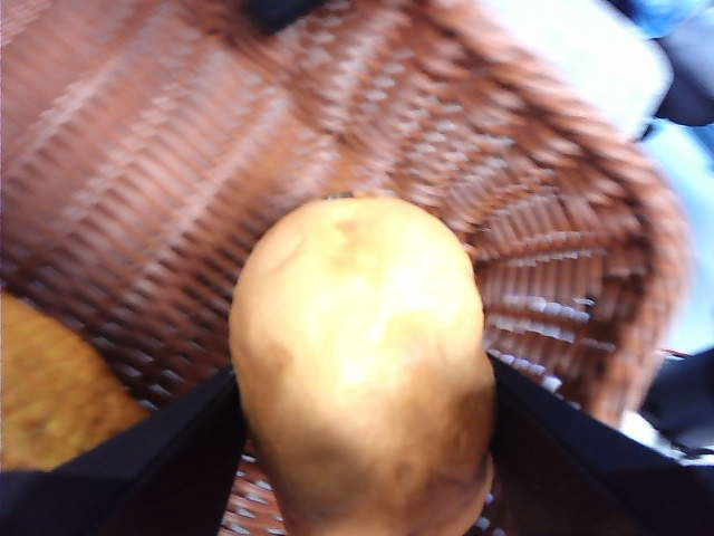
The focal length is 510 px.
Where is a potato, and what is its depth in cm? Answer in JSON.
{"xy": [363, 367], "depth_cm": 9.1}
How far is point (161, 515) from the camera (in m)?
0.09
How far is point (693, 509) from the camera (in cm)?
6.6
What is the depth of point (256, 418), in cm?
10.1
